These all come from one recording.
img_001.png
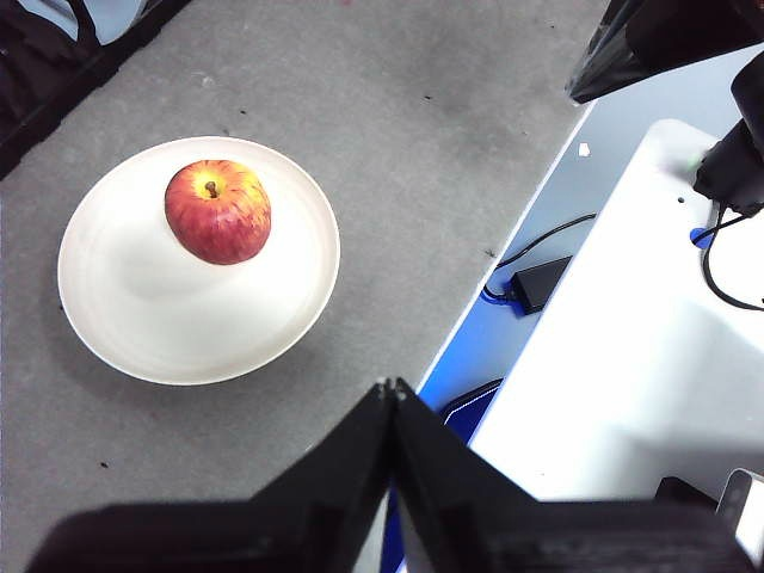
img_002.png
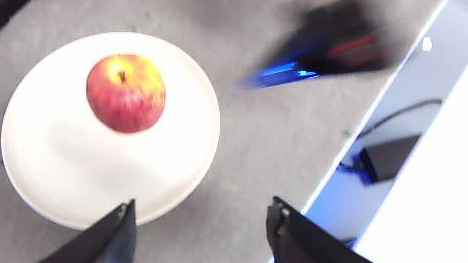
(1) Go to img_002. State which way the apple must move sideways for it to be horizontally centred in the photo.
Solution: right
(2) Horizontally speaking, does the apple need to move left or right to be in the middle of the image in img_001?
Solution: right
